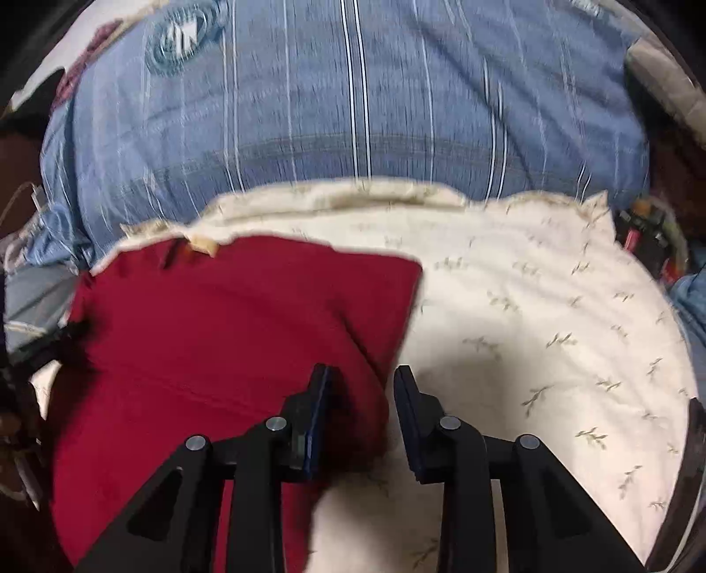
the spot at (402, 333) distance from lens: 16.4 cm
the pillow at (551, 335) camera depth: 14.8 cm
lens-to-red garment at (229, 335) distance: 14.8 cm
